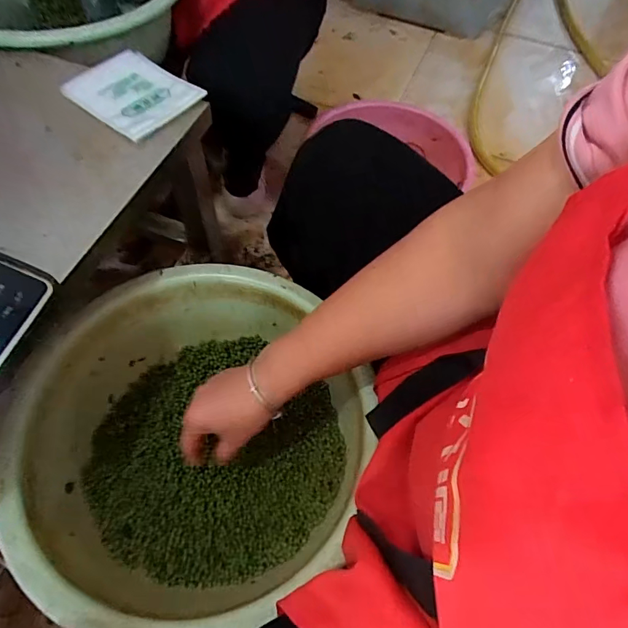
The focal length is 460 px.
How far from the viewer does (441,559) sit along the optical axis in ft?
0.73

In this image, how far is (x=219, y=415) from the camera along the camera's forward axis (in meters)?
0.41

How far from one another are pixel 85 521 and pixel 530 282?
20.55 inches

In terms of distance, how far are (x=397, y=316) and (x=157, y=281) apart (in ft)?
1.05

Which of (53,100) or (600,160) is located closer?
(600,160)

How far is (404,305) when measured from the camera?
1.175 ft

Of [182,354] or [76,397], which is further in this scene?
[182,354]

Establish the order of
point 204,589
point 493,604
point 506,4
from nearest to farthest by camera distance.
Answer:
point 493,604
point 204,589
point 506,4

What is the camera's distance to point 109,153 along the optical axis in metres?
0.50

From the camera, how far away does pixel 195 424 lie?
42.0cm

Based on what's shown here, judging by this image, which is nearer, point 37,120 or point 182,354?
point 37,120

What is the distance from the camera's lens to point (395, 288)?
353 millimetres

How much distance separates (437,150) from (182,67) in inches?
22.64

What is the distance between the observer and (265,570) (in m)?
0.48

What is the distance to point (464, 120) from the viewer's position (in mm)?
1321

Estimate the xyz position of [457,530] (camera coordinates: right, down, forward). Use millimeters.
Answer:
(65, 98, 208)

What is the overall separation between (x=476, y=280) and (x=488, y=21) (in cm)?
168.5

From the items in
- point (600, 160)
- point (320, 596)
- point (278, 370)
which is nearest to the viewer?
point (600, 160)

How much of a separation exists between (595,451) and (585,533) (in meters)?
0.03

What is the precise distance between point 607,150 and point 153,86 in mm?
513

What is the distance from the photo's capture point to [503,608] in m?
0.17

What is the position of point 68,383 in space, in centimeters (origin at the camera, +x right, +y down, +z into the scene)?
(-28.5, 8.1, 53.1)

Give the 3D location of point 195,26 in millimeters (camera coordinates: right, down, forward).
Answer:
(-205, -496, 789)
